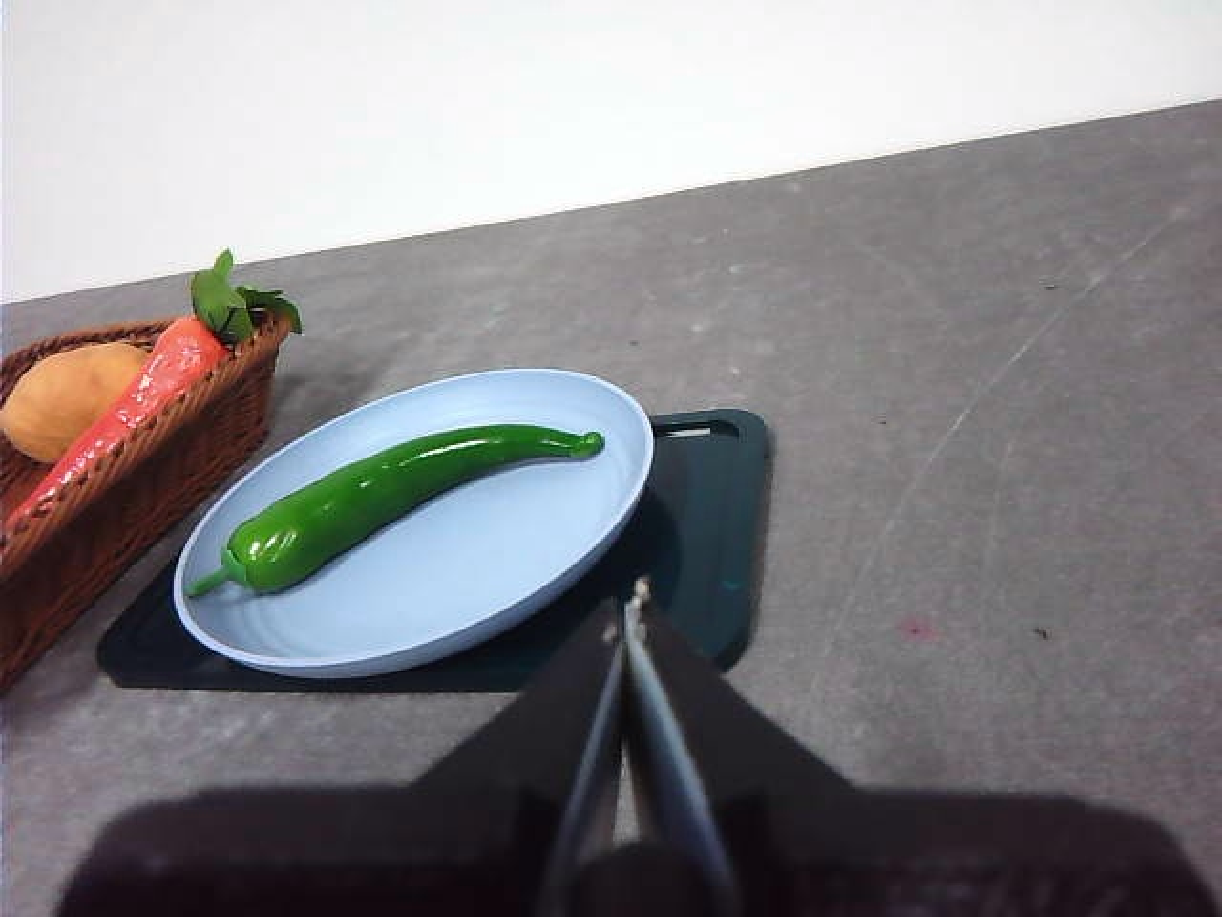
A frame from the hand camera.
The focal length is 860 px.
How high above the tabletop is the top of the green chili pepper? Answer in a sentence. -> The top of the green chili pepper is 34mm above the tabletop.
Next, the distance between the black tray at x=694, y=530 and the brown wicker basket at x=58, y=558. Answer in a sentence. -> As the crow flies, the black tray at x=694, y=530 to the brown wicker basket at x=58, y=558 is 261mm.
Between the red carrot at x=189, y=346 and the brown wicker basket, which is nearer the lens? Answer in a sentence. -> From the camera's viewpoint, the closer of the brown wicker basket and the red carrot at x=189, y=346 is the brown wicker basket.
